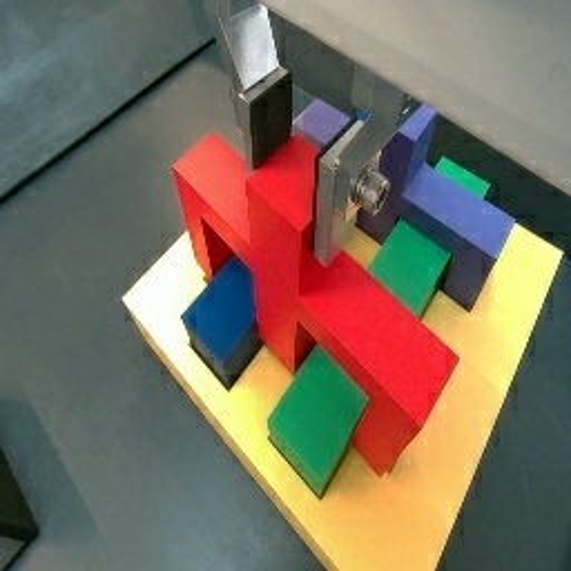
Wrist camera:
Depth reading at pixel column 369, row 415, in meters? ~0.164 metres
How long would a straight line from pixel column 192, row 340 to pixel column 438, row 184 be, in meters? ~0.177 metres
Taking depth into account, what's the distance between pixel column 224, row 30 and pixel column 340, row 306, in meters? ~0.095 metres
From the camera, how far is pixel column 438, row 184, in meters? ~0.228 metres
